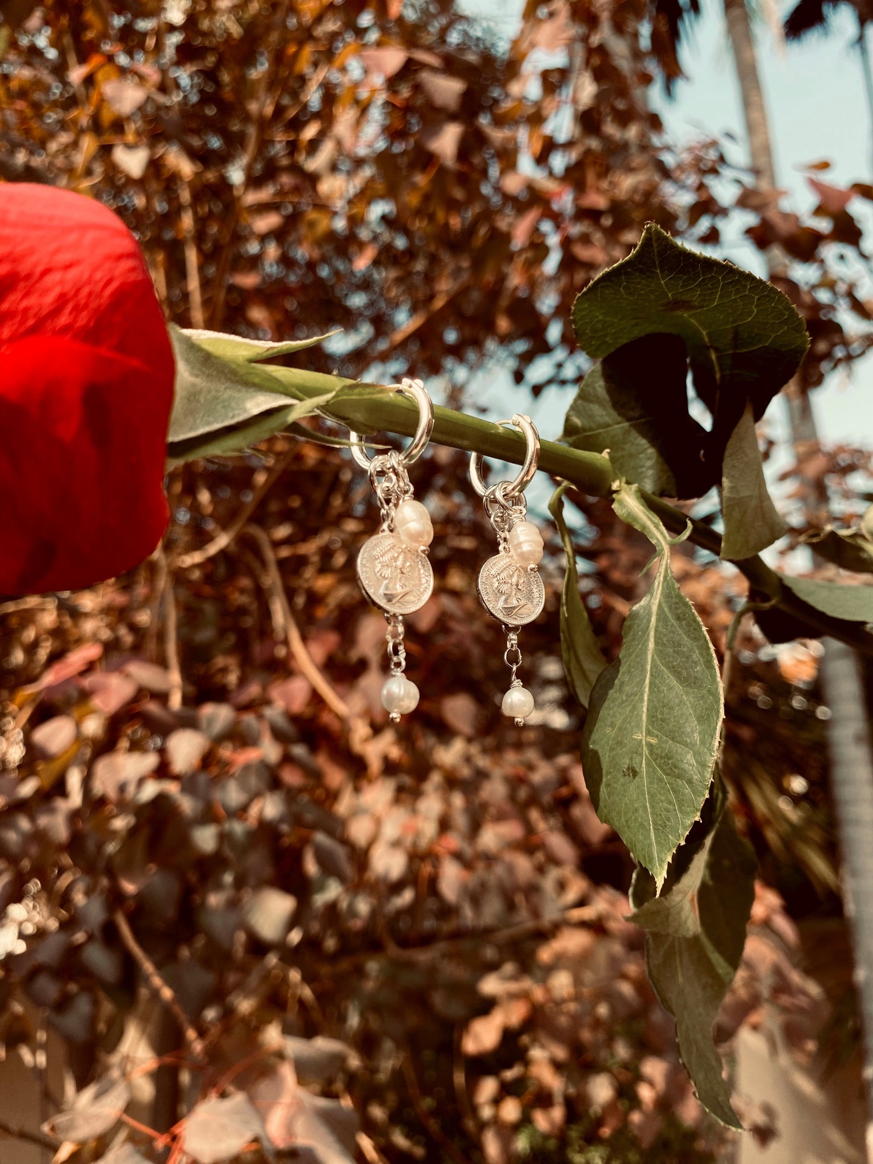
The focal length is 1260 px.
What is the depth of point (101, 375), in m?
0.154
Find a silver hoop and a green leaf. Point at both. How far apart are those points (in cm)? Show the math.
Silver hoop: at (420, 430), depth ≈ 17.7 cm
Green leaf: at (655, 715), depth ≈ 17.8 cm
Gap in the image plane ≈ 5.2 cm
Depth gap = 17.8 − 17.7 = 0.1 cm
Distance = √(gap in the image plane² + depth gap²) = √(5.2² + 0.1²) = 5.2 cm
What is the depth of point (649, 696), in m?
0.179
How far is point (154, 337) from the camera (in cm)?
15.8
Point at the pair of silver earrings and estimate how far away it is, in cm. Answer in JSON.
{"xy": [412, 566], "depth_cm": 19.5}
